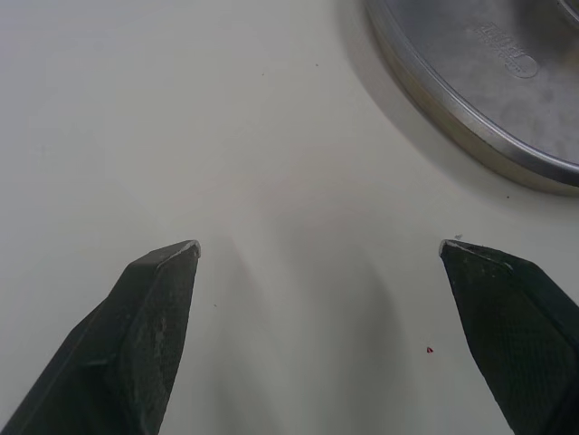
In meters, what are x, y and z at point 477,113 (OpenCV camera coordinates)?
(0.066, -0.036, 0.125)

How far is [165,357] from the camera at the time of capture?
0.242 ft

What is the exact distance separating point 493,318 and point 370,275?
49 millimetres

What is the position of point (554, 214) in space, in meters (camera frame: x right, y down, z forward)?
(0.097, -0.001, 0.131)

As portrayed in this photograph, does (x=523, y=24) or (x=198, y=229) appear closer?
(x=198, y=229)

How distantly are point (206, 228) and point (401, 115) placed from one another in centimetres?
9.0

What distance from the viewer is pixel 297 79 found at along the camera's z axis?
15.1cm

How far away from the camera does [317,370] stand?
0.370 feet

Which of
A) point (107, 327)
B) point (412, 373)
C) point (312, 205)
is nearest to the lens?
point (107, 327)

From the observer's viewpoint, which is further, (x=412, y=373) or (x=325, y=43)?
(x=325, y=43)

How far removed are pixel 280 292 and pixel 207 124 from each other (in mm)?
74

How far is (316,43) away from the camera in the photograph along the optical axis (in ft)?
0.52

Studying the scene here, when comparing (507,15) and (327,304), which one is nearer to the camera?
(327,304)

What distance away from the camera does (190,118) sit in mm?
148

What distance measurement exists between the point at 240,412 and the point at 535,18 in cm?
19.8

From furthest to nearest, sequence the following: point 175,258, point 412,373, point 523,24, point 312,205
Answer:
1. point 523,24
2. point 312,205
3. point 412,373
4. point 175,258

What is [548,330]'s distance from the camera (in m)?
0.06

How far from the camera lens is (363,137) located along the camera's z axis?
0.14 m

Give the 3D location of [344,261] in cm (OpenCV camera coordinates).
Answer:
(1.9, 1.6, 12.5)

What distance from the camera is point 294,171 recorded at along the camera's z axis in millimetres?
137

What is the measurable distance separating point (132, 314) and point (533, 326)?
7.1 cm

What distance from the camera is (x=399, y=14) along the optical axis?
15.7 cm

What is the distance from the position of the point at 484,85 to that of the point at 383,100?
4.1 cm
